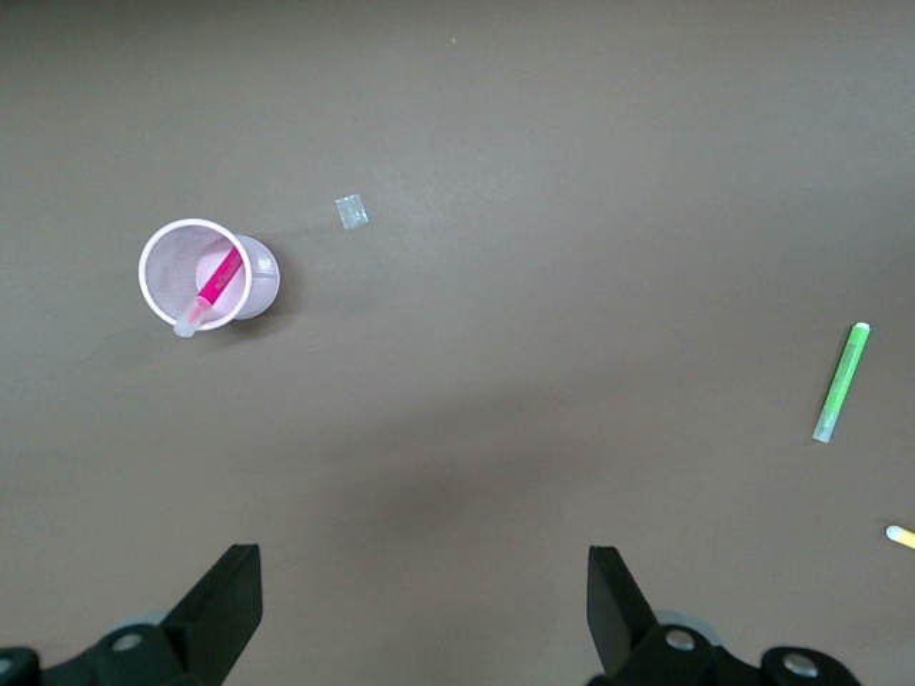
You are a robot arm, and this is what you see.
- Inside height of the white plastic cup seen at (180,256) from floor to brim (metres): 0.087 m
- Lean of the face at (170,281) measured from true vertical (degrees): 4 deg
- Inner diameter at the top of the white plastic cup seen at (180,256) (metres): 0.082 m
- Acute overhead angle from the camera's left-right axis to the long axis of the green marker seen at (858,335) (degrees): 75 deg
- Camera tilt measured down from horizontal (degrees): 84 deg
